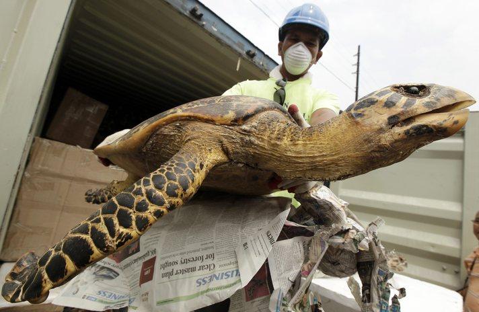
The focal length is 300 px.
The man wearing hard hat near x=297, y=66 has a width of 53 cm.
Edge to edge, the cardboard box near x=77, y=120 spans 43 cm.
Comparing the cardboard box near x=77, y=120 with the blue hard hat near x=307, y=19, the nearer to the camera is the blue hard hat.
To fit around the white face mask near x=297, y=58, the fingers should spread 13 cm.
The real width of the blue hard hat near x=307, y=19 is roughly 23 cm.
